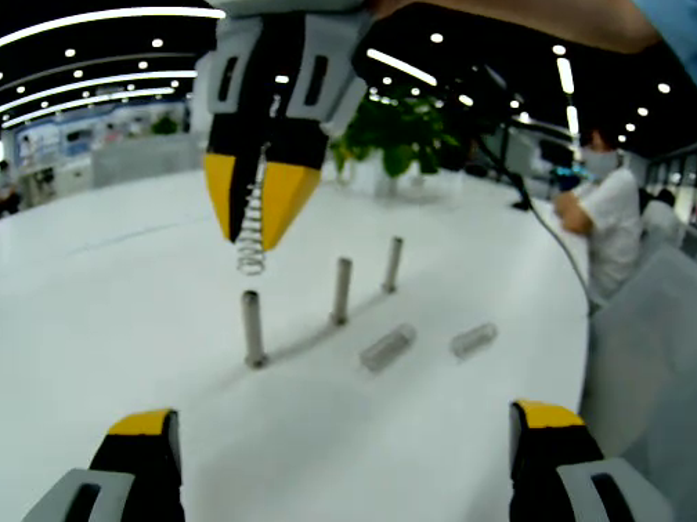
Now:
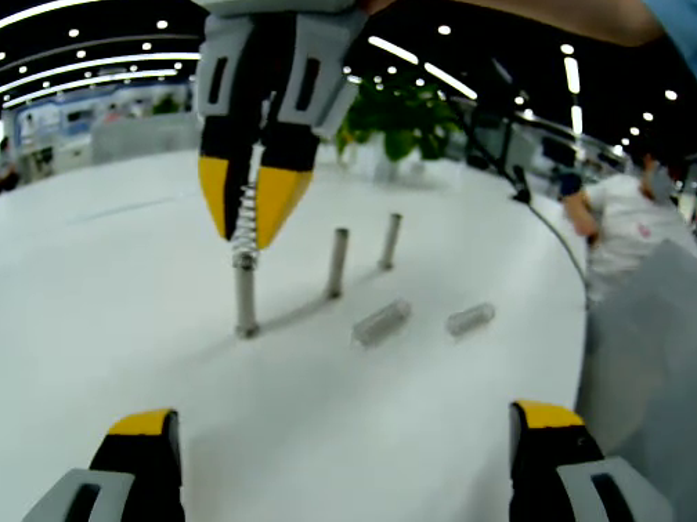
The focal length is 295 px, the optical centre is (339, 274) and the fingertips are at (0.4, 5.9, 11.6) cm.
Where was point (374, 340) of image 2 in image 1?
[380, 364]
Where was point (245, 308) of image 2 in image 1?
[253, 339]
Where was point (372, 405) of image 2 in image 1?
[379, 428]
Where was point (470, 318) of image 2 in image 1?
[473, 338]
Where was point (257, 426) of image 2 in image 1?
[267, 451]
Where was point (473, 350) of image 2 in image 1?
[476, 369]
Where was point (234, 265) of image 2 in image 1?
[241, 304]
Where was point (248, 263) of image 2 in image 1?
[254, 301]
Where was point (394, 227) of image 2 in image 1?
[396, 251]
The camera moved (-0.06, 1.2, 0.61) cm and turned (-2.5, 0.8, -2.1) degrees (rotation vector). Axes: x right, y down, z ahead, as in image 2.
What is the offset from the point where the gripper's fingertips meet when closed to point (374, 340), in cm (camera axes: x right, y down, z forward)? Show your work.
Same point in image 1: (380, 364)
Lens distortion: too large to triangulate
Depth by eye ≈ 20.5 cm
Right of the camera = (x - centre x) · depth / focal length = (374 - 339) · 20.5 / 295 = 2.4 cm
Down from the camera = (y - centre y) · depth / focal length = (340 - 274) · 20.5 / 295 = 4.6 cm
Offset = (right, down, depth) - fingertips = (2.4, 4.6, 20.5) - (0.4, 5.9, 11.6) = (2.0, -1.3, 8.9) cm
Is that point where the fingertips would close? no
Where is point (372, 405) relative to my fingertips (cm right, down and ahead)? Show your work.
Same point in image 1: (379, 428)
Lens distortion: too large to triangulate
Depth by eye ≈ 15.6 cm
Right of the camera ≈ 1.9 cm
Down from the camera ≈ 7.5 cm
Offset = (right, down, depth) - fingertips = (1.9, 7.5, 15.6) - (0.4, 5.9, 11.6) = (1.5, 1.6, 4.0) cm
Is that point where the fingertips would close? no
